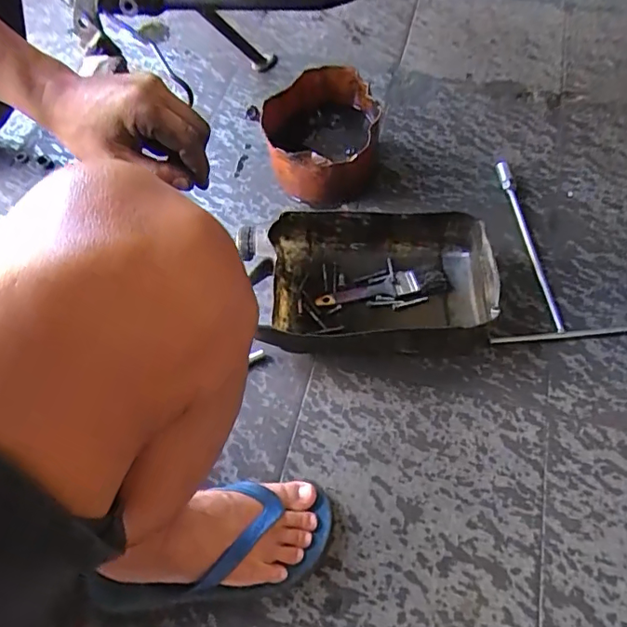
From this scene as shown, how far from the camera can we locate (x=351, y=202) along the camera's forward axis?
0.823m

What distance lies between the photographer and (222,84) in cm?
96.7

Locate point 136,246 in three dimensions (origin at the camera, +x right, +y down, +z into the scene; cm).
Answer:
(-7.1, -2.7, 20.9)

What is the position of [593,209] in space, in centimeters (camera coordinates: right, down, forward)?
(42.4, -15.7, 79.0)

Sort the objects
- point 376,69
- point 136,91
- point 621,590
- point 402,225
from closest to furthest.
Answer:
point 136,91 < point 621,590 < point 402,225 < point 376,69

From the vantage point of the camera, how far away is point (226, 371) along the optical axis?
265mm

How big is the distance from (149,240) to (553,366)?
59.5cm

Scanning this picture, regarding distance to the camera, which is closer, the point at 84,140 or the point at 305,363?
the point at 84,140

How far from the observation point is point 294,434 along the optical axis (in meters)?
0.637

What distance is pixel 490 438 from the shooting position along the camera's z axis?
0.626 meters

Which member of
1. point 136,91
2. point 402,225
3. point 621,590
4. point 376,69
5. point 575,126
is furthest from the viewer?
point 376,69

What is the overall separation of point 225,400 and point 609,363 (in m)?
0.575

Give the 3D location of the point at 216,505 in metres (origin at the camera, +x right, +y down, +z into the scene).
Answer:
(-0.099, 0.196, 0.532)

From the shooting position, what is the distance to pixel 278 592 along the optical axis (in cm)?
54.9

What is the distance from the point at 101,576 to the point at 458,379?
462 mm

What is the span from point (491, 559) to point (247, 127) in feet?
2.371

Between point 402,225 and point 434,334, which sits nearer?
point 434,334

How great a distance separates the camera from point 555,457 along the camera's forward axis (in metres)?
0.612

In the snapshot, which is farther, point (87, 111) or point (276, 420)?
point (276, 420)

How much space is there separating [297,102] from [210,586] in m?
0.667

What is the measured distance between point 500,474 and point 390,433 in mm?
133

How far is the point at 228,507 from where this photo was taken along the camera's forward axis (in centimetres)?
53.5

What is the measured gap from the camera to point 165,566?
0.507 metres
